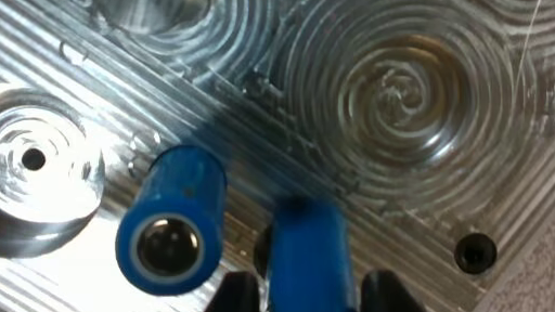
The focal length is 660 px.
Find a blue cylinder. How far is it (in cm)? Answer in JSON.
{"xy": [169, 245], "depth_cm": 11.3}
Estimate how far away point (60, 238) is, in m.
0.161
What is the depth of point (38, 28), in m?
0.151
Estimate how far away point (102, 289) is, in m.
0.162
